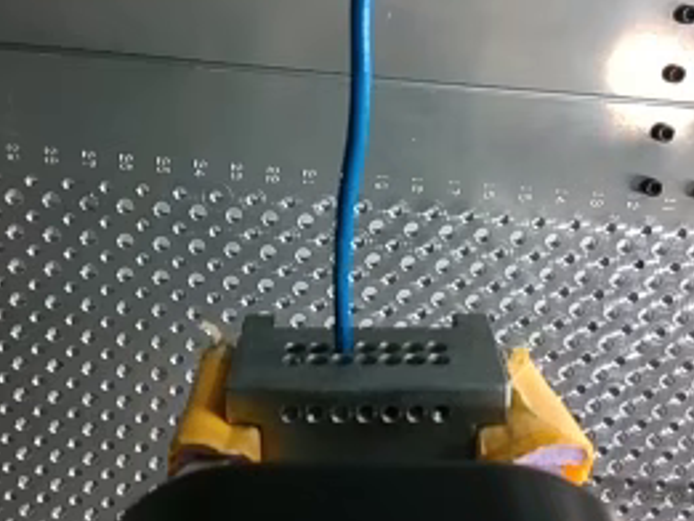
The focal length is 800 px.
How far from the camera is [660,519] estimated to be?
19.95 inches

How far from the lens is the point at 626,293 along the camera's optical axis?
46.0 centimetres

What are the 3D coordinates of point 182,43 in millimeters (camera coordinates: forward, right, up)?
(419, -86, 113)

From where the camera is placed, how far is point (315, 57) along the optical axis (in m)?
0.421

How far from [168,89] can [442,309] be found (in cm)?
19.5

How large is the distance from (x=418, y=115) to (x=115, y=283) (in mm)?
195

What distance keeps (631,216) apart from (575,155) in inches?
1.91

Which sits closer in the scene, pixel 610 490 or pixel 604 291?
pixel 604 291

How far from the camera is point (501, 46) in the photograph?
16.51 inches

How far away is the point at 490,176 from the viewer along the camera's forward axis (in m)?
0.440

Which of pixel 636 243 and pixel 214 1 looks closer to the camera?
pixel 214 1

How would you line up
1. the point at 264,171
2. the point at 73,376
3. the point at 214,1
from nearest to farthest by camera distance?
1. the point at 214,1
2. the point at 264,171
3. the point at 73,376

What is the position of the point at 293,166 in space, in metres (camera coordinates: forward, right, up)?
(0.438, -0.029, 0.052)

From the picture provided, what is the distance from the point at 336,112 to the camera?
42.9cm

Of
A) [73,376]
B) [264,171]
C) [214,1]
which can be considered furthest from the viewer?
[73,376]

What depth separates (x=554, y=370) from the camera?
475 mm

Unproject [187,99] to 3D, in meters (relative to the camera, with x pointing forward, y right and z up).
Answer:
(0.427, -0.085, 0.086)

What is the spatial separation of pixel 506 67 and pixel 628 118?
0.237 ft

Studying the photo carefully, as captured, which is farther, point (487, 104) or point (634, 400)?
point (634, 400)

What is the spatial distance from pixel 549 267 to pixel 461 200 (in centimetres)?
6.5

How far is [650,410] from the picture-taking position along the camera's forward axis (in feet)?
1.586

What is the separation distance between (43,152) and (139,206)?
0.188ft

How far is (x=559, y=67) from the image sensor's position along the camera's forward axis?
42.2cm
